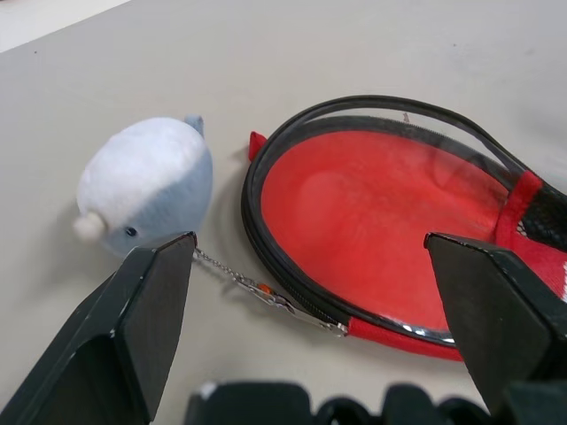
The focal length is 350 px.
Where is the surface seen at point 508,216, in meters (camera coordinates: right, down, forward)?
(0.139, 0.002, 0.216)

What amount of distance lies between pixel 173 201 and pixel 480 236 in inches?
6.64

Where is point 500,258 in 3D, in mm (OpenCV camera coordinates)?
(45, 10, 73)

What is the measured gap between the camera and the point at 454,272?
0.09 m

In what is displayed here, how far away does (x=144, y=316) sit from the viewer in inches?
2.60

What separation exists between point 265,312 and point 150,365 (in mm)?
112

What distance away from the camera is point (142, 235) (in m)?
0.16

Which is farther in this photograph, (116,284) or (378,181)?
(378,181)

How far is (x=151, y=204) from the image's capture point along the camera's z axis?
155mm

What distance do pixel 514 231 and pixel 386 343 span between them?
0.11 metres

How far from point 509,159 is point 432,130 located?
0.06 meters

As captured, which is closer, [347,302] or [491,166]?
[347,302]

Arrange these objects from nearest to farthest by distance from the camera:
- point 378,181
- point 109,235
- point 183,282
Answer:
point 183,282 → point 109,235 → point 378,181

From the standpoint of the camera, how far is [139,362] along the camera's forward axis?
6.3cm

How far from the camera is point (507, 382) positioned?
0.07 meters

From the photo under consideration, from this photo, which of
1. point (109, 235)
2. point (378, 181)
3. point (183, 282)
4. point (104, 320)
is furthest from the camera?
point (378, 181)

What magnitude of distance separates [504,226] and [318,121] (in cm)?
13.2

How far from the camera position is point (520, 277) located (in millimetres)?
68

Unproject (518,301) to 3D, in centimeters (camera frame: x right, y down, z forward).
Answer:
(4.4, 1.7, 6.5)

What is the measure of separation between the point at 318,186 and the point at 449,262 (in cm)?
12.3

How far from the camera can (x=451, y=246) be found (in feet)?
0.30

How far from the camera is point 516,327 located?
0.213 ft
